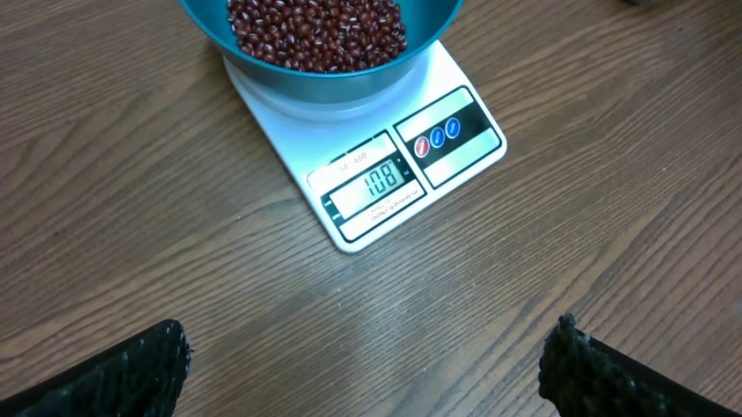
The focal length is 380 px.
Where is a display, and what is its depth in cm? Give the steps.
Position in the image: (379, 180)
Opposite edges: (338, 206), (398, 169)
Apparent size = sqrt((398 - 338)**2 + (206 - 169)**2) = 70 px
True size ~ 5.0 cm
Depth = focal length * true size / apparent size = 380 * 5.0 / 70 = 27.1 cm
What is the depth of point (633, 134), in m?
0.318
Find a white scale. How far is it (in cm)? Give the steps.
Position in the image: (379, 152)
Opposite edges: (284, 162), (450, 56)
Apparent size = sqrt((450 - 284)**2 + (162 - 56)**2) = 197 px
True size ~ 15.1 cm
Depth = focal length * true size / apparent size = 380 * 15.1 / 197 = 29.1 cm
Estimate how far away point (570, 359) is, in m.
0.087
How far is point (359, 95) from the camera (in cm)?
23.6
